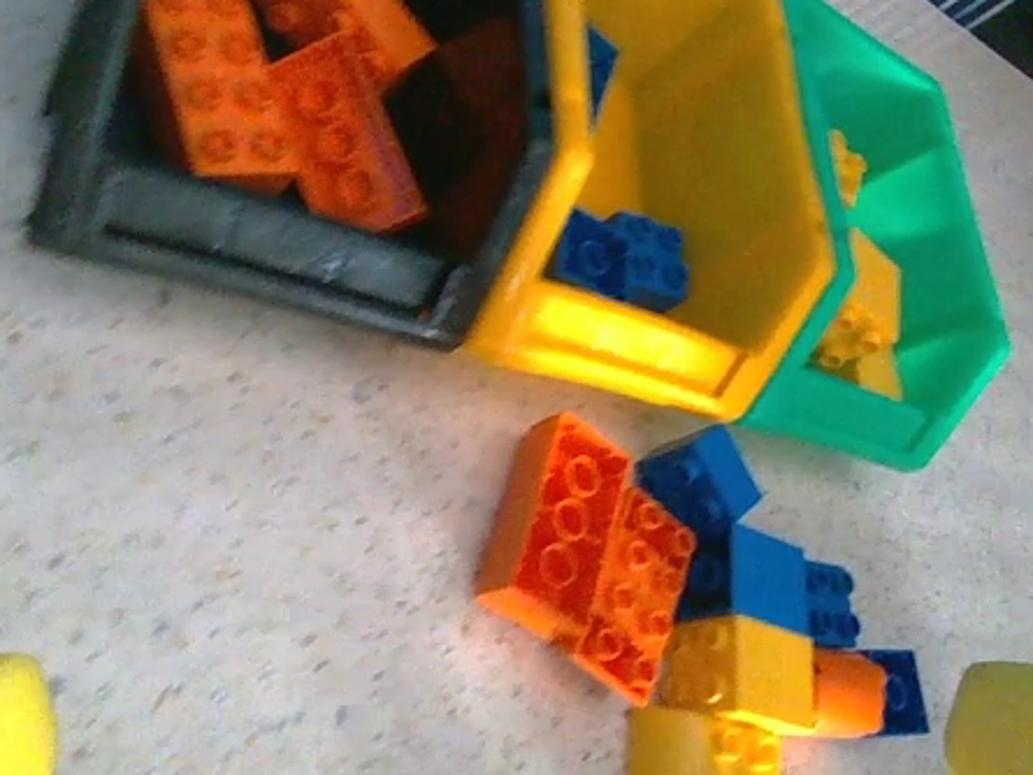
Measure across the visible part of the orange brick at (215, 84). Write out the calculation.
Physical size ~ 3.6 cm
Edge pixels: (151, 104), (268, 68)
Size in the image = sqrt((268 - 151)**2 + (104 - 68)**2) = 122 px
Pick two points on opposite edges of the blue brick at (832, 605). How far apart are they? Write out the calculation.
Physical size ~ 3.0 cm
Edge pixels: (828, 565), (837, 645)
Size in the image = sqrt((837 - 828)**2 + (645 - 565)**2) = 81 px
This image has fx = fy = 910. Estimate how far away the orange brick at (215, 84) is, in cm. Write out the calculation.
Distance from the camera = focal length * physical size / size in the image = 910 * 3.6 / 122 = 26.9 cm
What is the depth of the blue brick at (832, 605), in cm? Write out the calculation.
Distance from the camera = focal length * physical size / size in the image = 910 * 3.0 / 81 = 33.7 cm
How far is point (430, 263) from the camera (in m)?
0.254
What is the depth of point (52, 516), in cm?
21.7
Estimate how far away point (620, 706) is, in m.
0.296
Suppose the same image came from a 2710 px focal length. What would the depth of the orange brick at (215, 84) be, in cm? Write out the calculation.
Distance from the camera = focal length * physical size / size in the image = 2710 * 3.6 / 122 = 80.0 cm
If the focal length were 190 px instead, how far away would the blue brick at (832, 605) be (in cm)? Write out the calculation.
Distance from the camera = focal length * physical size / size in the image = 190 * 3.0 / 81 = 7.0 cm
